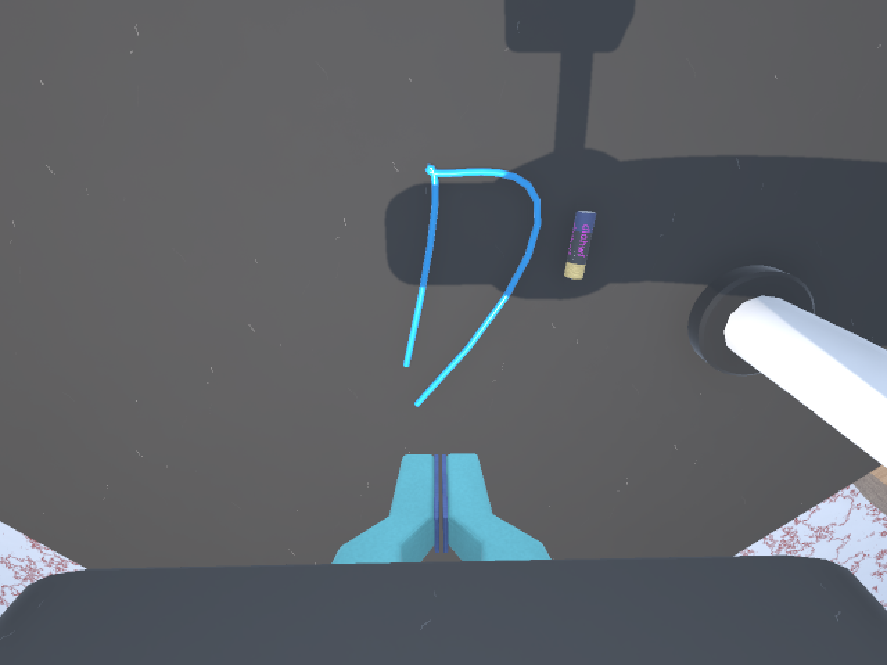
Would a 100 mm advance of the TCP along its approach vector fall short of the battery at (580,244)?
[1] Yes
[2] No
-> [1]
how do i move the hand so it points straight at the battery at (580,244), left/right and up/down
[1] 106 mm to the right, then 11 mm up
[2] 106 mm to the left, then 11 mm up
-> [1]
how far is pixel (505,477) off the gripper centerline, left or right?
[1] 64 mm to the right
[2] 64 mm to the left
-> [1]
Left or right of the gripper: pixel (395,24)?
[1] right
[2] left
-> [2]
